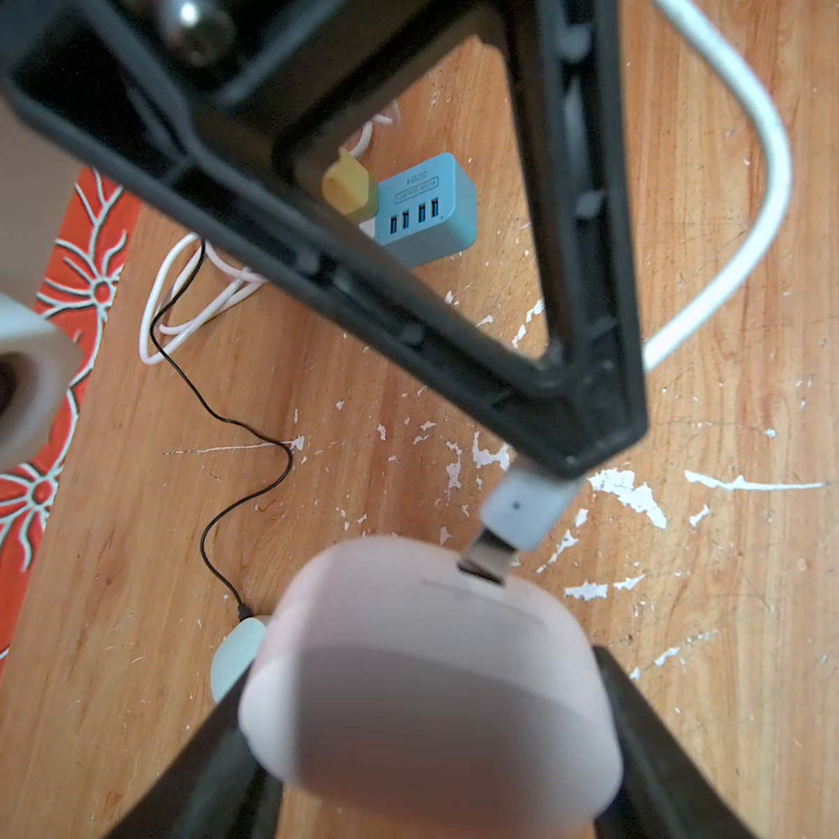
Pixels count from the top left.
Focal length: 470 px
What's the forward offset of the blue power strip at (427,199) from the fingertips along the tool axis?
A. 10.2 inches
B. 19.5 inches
A. 10.2 inches
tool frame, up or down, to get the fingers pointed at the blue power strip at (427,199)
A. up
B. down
A. up
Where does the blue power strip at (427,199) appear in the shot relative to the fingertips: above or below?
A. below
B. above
B. above
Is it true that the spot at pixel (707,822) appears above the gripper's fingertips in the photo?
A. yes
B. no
B. no
